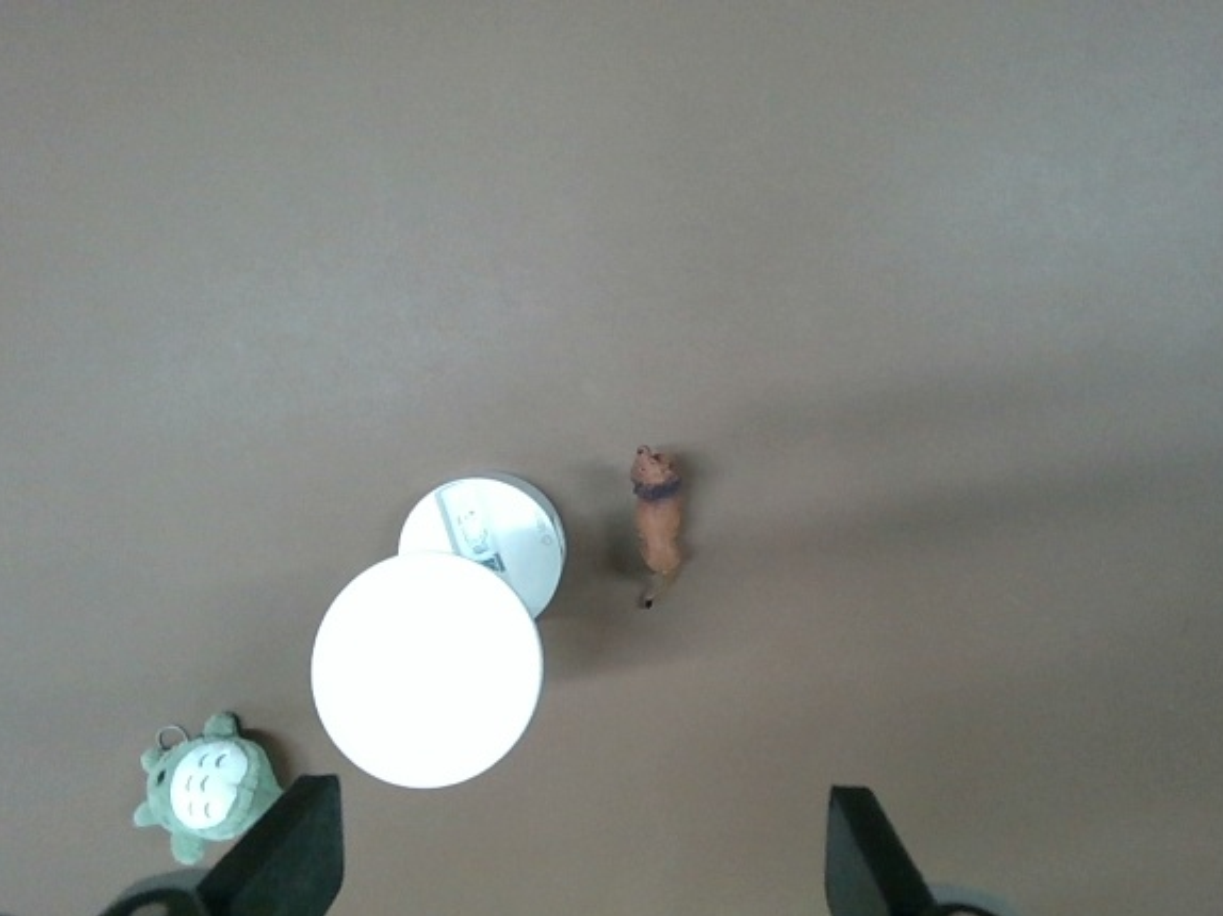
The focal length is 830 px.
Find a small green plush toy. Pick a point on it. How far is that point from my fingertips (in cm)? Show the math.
Where the fingertips would meet: pixel (585, 832), depth: about 16.4 cm
Small green plush toy: pixel (212, 782), depth: about 60.0 cm
Forward = object depth - fingertip depth = 60.0 - 16.4 = 43.6 cm
Right of the fingertips: about -30.1 cm
Down from the fingertips: about 13.0 cm
Straight-line distance = sqrt(forward^2 + right^2 + down^2) = sqrt(43.6^2 + (-30.1)^2 + 13.0^2) = 54.6 cm
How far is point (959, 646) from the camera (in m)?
0.641
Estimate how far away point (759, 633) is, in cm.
63.9
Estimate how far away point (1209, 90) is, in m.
0.560
